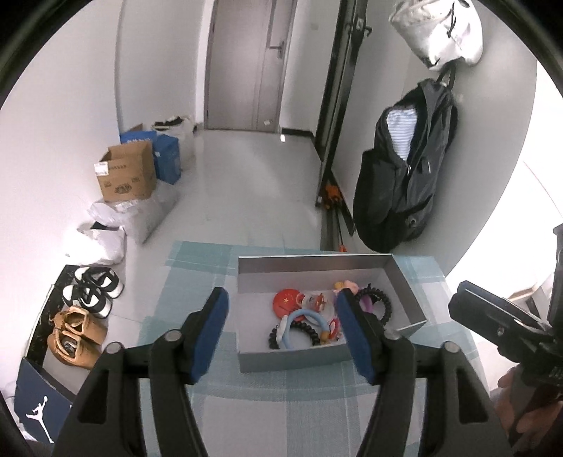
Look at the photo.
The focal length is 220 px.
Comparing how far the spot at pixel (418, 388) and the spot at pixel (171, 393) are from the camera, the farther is the spot at pixel (418, 388).
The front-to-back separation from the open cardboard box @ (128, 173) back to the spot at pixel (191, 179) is 52.2 cm.
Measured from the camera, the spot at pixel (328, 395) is 16.6 cm away.
